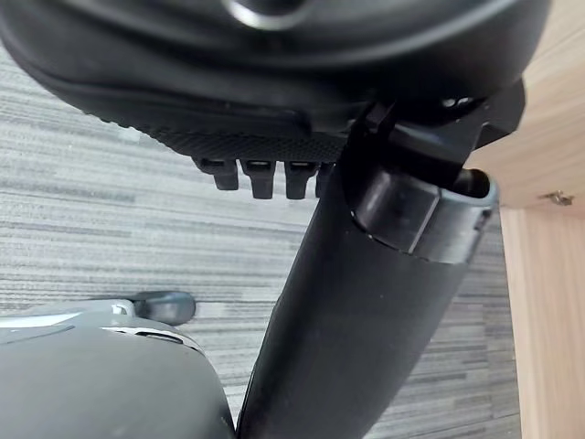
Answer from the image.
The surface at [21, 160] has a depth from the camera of 507 millimetres.
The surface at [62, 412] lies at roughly 93 millimetres from the camera.
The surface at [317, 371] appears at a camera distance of 60 millimetres.
